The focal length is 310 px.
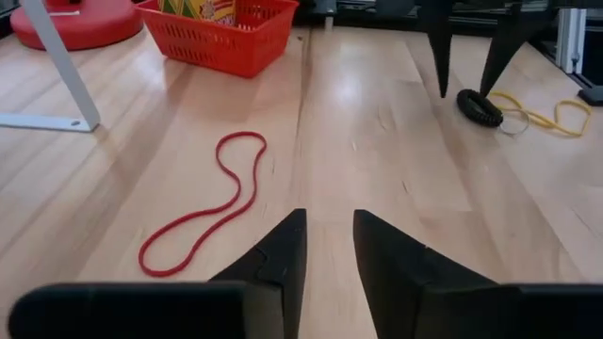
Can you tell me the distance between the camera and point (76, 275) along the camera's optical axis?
172 millimetres

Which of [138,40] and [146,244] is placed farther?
[138,40]

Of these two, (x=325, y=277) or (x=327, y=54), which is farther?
(x=327, y=54)

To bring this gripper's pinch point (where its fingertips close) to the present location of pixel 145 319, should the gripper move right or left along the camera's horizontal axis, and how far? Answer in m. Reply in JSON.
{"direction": "left", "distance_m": 0.029}

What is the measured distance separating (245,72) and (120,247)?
0.725 ft

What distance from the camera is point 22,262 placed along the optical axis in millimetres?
176

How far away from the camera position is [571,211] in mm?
221

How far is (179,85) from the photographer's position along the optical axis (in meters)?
0.325

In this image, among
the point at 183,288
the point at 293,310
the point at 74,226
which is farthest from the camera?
the point at 74,226

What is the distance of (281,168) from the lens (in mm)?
241

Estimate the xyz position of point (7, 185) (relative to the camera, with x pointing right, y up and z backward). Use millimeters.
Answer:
(-213, -10, -217)

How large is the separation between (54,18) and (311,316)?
18.19 inches

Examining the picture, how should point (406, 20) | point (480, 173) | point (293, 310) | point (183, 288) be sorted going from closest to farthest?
point (183, 288), point (293, 310), point (480, 173), point (406, 20)

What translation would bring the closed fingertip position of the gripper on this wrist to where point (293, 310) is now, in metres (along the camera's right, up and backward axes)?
(-0.013, -0.015, 0.034)

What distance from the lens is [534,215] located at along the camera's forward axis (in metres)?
0.217

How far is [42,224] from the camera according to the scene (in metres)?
0.195

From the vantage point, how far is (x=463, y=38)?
0.457 metres

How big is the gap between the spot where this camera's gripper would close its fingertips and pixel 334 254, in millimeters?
85

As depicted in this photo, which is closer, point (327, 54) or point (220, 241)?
point (220, 241)

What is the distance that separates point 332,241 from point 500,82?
0.314m

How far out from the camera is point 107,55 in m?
0.372

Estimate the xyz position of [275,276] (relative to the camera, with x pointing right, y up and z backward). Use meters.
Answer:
(-0.006, -0.021, -0.062)

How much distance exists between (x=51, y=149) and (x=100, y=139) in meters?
0.036

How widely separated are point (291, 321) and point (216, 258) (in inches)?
4.81

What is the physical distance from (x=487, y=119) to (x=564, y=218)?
0.114 metres

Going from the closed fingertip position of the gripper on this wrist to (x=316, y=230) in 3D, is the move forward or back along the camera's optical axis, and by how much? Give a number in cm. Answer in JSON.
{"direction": "forward", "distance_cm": 9.1}

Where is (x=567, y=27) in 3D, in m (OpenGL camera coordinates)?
(0.346, 0.190, -0.397)
